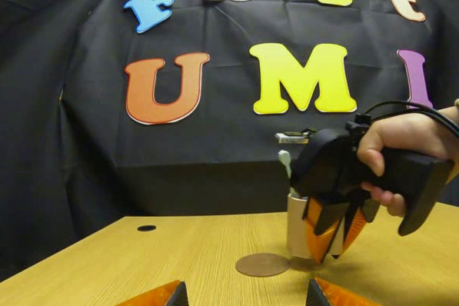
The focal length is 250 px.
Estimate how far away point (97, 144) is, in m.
0.658
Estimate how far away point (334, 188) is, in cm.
24.9
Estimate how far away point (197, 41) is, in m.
0.699
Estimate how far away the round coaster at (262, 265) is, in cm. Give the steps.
Actual size ≈ 8.9 cm
Opposite edges: (235, 264), (289, 264)
Size in pixels = 289 − 235 = 54 px
Depth = focal length × actual size ÷ size in pixels = 250 × 8.9 ÷ 54 = 41.2 cm
